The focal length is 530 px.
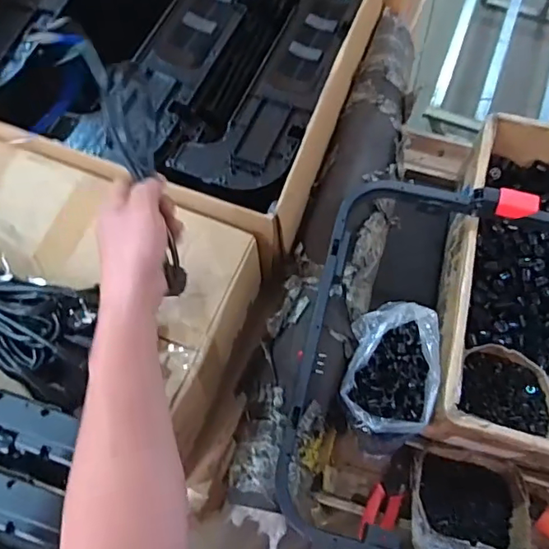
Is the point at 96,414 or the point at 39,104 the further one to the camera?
the point at 39,104

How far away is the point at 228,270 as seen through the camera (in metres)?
0.69

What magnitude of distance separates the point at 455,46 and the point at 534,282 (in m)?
1.31

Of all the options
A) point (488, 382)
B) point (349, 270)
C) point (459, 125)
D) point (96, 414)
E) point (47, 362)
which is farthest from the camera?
point (459, 125)

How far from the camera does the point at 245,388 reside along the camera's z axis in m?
0.81

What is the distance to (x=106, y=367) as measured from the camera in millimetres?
441

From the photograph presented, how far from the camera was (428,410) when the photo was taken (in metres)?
0.68

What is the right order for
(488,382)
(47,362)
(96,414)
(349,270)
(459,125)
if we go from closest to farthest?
(96,414), (47,362), (349,270), (488,382), (459,125)

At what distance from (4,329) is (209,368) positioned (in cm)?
24.2

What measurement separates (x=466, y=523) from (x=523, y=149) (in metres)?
0.62

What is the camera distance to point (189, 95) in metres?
0.80

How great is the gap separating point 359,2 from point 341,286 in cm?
48.5

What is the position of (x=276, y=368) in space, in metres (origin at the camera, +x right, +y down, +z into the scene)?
(0.003, 0.125, 0.708)

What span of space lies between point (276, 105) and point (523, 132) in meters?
0.42

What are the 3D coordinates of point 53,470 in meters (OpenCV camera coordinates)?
(-0.206, 0.183, 0.508)

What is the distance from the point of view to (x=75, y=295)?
630mm

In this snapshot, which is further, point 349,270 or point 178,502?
point 349,270

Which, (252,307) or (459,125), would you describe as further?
(459,125)

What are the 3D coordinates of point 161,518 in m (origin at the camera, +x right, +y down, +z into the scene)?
(-0.089, 0.195, 0.429)

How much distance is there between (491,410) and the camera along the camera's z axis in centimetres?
79.8

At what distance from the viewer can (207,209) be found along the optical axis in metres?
0.68

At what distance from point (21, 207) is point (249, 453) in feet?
1.48

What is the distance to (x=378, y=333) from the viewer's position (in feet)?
2.36
